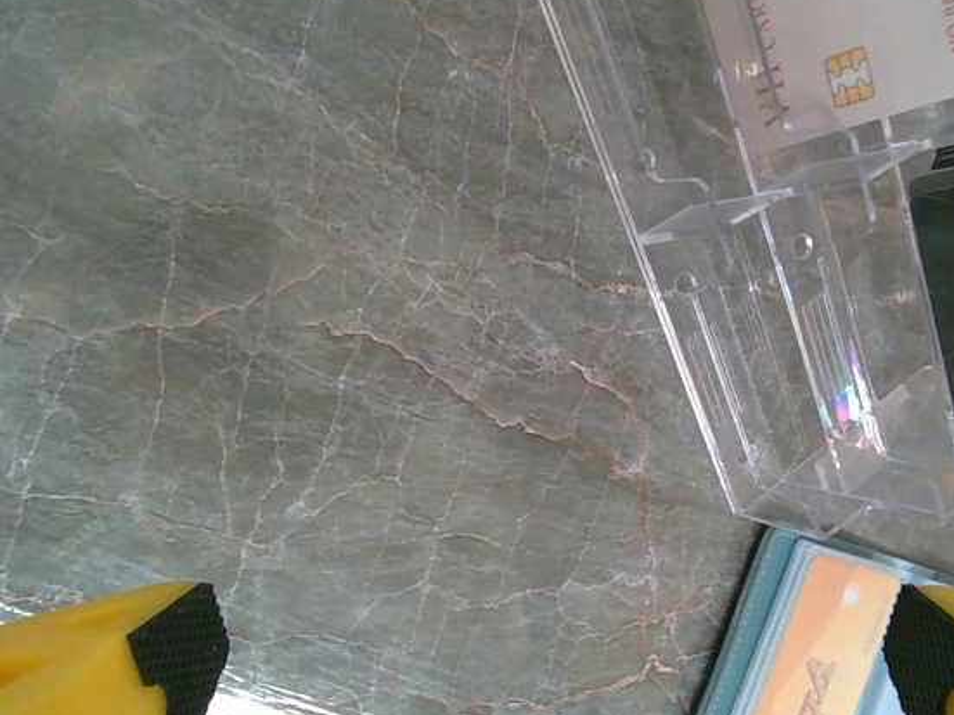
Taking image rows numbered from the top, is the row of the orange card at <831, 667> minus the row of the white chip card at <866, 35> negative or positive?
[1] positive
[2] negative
[1] positive
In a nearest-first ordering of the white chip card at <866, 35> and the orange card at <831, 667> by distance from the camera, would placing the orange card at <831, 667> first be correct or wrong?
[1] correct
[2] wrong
[2] wrong
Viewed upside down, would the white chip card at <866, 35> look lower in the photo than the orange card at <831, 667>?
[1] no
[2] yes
[2] yes
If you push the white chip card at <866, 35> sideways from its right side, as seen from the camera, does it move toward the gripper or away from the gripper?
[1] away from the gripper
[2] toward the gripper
[2] toward the gripper
